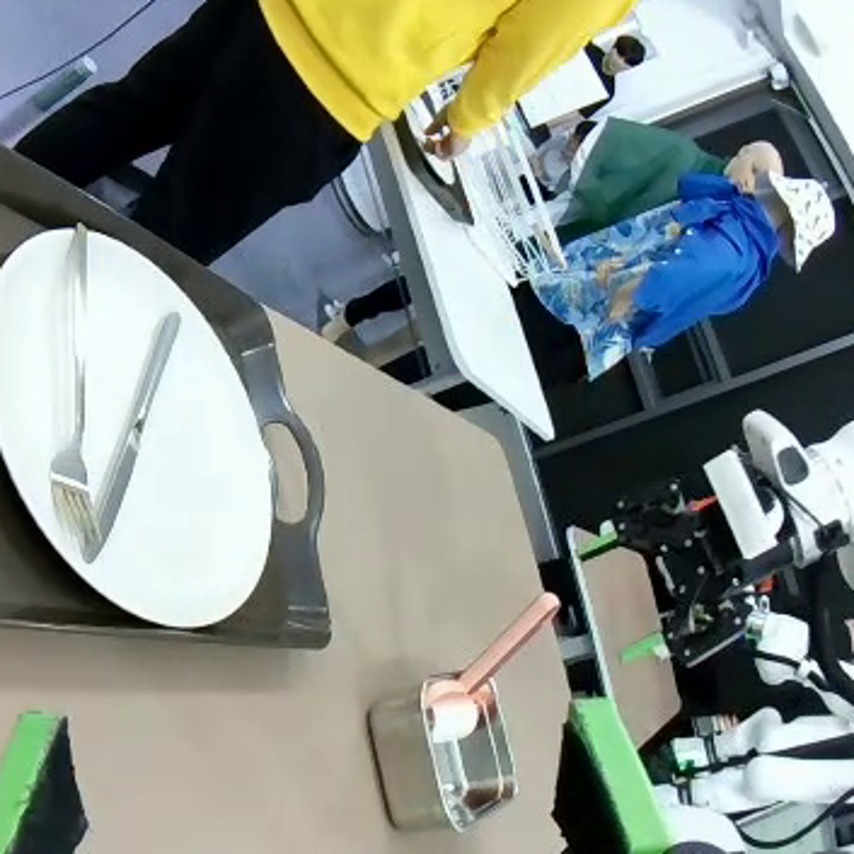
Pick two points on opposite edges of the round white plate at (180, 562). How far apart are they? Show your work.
Real span: about 24.9 cm
Opposite edges: (32, 241), (220, 617)
Apparent span = sqrt((220 - 32)^2 + (617 - 241)^2) = 420 px
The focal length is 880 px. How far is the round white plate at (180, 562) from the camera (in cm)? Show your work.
Distance from the camera = focal length * real span / apparent span = 880 * 24.9 / 420 = 52.2 cm
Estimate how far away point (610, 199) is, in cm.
229.8
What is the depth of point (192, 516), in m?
0.546
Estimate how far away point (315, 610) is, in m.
0.633
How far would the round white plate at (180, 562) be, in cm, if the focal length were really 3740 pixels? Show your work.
Distance from the camera = focal length * real span / apparent span = 3740 * 24.9 / 420 = 221.7 cm
